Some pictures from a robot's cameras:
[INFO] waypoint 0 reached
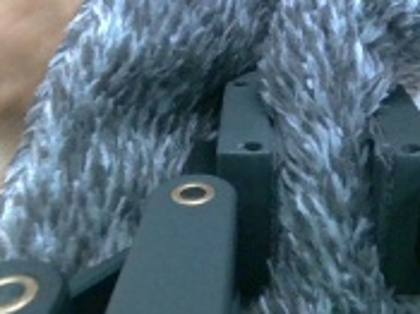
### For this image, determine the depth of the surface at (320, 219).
~0.083 m.

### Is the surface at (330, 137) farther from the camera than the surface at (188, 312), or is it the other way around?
The surface at (330, 137).

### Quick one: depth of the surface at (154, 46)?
~0.099 m.

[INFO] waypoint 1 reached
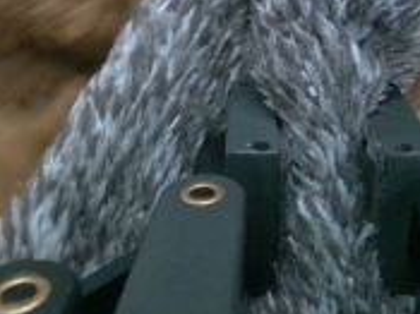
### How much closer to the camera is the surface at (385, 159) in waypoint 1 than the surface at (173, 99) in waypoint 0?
0.028 m.

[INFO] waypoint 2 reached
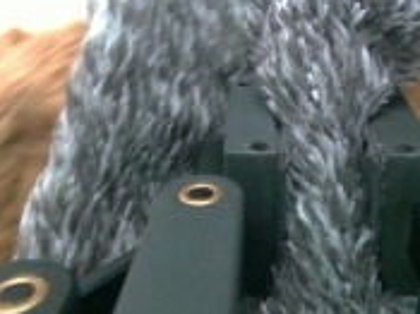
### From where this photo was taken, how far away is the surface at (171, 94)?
~0.109 m.

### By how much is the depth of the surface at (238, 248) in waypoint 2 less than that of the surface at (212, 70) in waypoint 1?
0.034 m.

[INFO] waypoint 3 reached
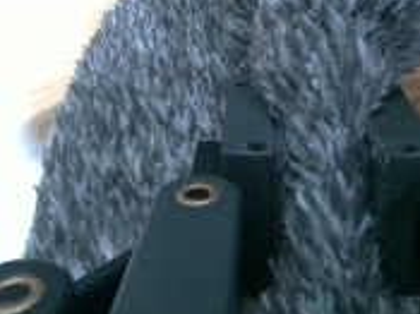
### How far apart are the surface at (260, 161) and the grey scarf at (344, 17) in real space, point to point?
~0.031 m.

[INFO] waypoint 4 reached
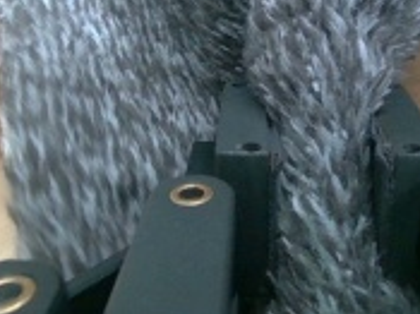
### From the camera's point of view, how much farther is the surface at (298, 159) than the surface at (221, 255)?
~0.023 m.

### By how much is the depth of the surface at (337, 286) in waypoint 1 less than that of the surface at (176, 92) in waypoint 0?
0.025 m.

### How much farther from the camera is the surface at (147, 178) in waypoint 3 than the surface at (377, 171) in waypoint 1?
0.042 m.

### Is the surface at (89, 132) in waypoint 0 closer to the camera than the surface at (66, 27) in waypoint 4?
Yes.

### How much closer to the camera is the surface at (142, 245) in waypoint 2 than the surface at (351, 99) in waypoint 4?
0.020 m.

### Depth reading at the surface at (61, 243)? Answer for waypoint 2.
~0.103 m.

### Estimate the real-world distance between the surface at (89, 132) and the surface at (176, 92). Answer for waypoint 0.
~0.019 m.

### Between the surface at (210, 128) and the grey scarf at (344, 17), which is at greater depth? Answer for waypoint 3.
The surface at (210, 128).

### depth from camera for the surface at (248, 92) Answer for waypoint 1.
~0.098 m.

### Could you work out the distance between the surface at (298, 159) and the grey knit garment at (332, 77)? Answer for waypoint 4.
~0.015 m.

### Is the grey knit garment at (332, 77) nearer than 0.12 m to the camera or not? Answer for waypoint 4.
Yes.

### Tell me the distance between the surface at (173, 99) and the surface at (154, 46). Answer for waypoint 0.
~0.012 m.

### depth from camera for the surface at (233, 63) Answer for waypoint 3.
~0.122 m.

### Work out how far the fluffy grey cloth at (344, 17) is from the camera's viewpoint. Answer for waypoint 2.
~0.089 m.

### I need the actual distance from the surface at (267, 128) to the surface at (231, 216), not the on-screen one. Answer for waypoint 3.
~0.022 m.

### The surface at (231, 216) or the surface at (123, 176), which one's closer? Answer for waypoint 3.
The surface at (231, 216).

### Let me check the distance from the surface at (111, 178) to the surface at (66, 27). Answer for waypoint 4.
~0.045 m.

